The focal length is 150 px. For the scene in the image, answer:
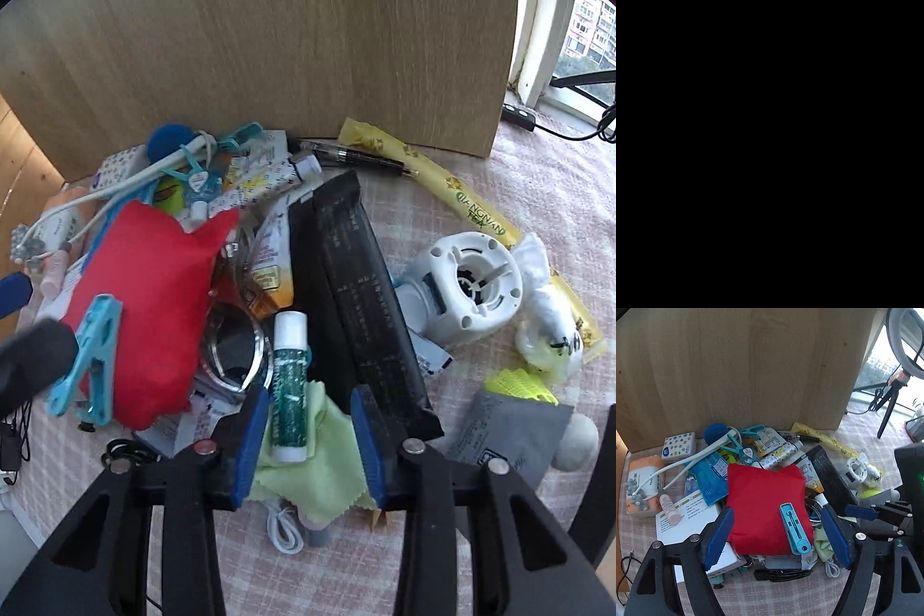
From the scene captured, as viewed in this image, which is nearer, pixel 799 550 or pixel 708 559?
pixel 708 559

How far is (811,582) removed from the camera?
0.573ft

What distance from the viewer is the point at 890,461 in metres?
0.305

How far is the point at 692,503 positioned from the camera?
18.1 centimetres

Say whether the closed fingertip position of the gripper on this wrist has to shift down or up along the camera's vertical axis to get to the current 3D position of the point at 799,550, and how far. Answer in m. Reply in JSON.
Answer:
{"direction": "down", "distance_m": 0.042}

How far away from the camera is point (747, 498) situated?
16.3cm

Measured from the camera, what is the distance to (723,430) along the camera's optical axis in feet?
0.842

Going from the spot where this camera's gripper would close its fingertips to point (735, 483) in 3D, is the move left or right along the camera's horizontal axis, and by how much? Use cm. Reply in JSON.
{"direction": "left", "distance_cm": 5.0}

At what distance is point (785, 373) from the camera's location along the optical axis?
209 mm

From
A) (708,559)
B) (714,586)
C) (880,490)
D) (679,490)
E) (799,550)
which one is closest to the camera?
(708,559)

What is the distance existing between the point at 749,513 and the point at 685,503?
0.106 meters

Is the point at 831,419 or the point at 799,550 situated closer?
the point at 799,550

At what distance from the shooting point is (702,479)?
8.01 inches

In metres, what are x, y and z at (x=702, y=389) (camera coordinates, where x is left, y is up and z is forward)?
(0.114, 0.122, 0.205)

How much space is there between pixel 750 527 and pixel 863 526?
8.44 inches

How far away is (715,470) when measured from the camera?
0.731 ft

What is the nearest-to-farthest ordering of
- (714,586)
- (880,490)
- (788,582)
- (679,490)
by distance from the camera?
(714,586), (788,582), (679,490), (880,490)

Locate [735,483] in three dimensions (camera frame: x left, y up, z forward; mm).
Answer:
(43, -26, 177)

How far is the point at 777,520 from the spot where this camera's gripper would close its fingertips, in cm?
2.9

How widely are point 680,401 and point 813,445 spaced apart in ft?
0.910

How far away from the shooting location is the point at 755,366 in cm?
19.4

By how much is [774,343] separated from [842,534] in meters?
0.244

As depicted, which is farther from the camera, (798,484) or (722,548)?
(798,484)

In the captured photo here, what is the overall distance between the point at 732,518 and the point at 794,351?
0.238 m

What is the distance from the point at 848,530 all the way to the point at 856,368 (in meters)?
0.280

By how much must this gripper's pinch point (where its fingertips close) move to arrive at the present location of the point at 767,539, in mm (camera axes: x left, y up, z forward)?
(11, -39, 9)

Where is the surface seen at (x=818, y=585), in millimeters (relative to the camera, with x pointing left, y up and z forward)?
(-79, -209, 171)
